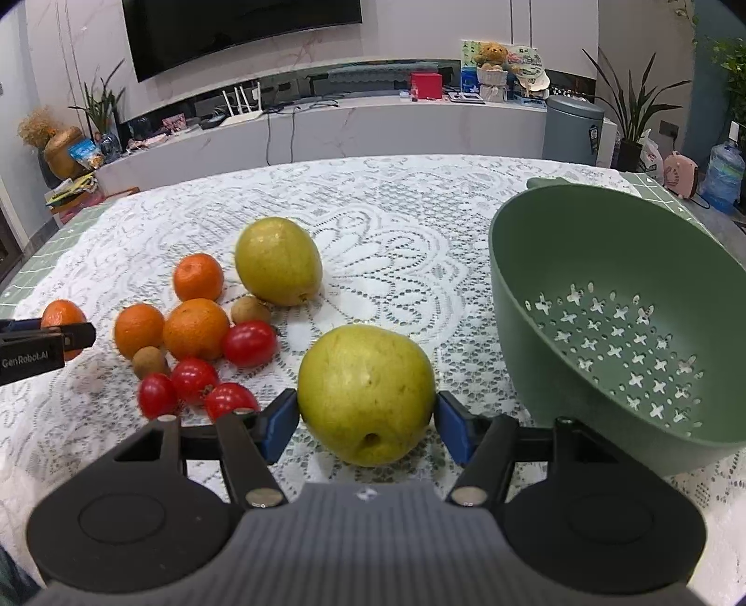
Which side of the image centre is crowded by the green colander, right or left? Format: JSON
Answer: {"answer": "right"}
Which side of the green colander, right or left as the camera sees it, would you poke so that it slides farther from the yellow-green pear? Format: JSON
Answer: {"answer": "left"}
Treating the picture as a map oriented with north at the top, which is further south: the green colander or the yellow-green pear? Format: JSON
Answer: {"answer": "the yellow-green pear"}
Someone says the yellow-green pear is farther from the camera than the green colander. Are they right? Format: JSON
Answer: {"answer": "no"}
